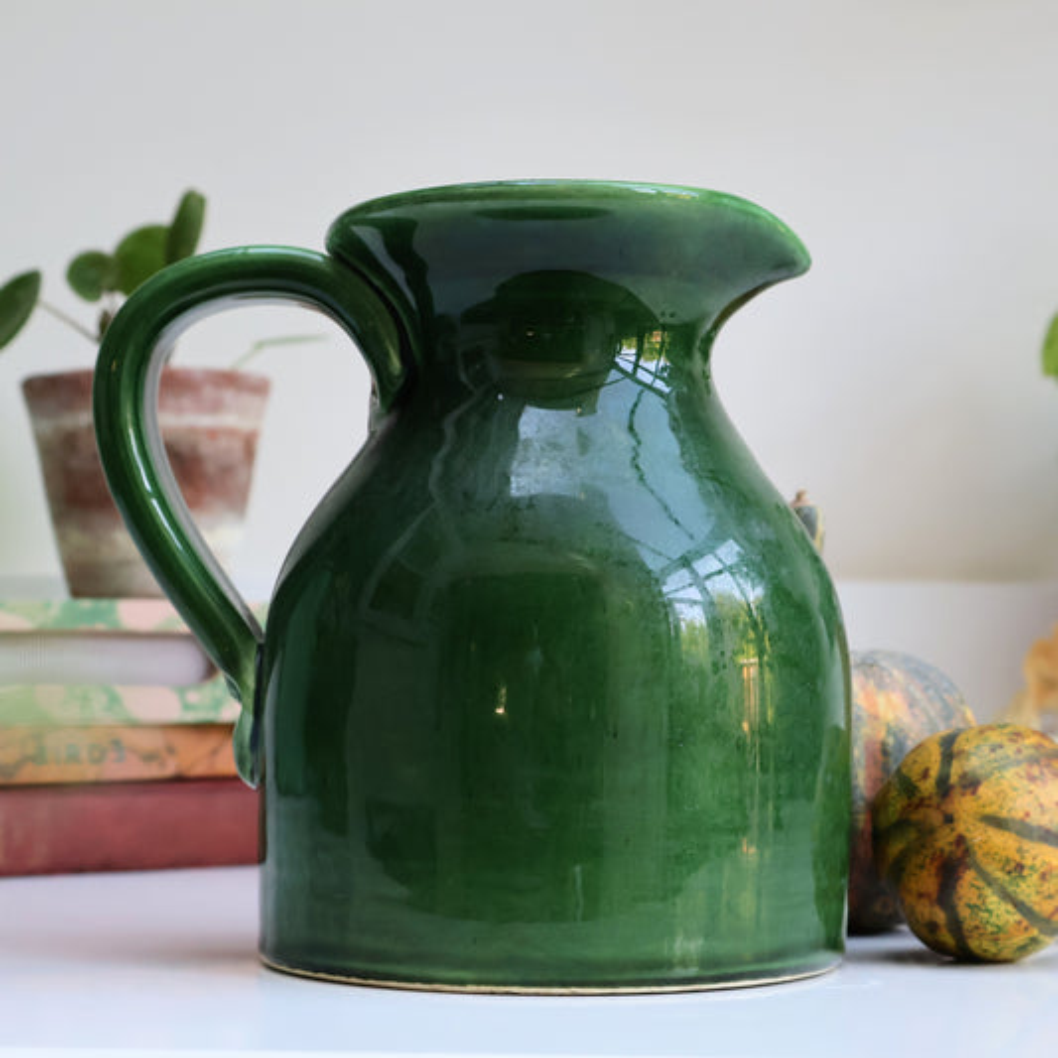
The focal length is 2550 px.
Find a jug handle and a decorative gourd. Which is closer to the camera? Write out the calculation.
Jug handle: pixel (149, 457), depth ≈ 65.4 cm
Decorative gourd: pixel (880, 751), depth ≈ 72.3 cm
Compare the depths: 65.4 < 72.3
Closer: jug handle
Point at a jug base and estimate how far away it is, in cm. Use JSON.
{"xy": [556, 989], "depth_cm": 59.4}
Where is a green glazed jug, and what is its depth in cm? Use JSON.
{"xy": [525, 604], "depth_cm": 59.8}
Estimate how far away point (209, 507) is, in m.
1.042
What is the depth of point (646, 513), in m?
0.613
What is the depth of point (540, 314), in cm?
63.0
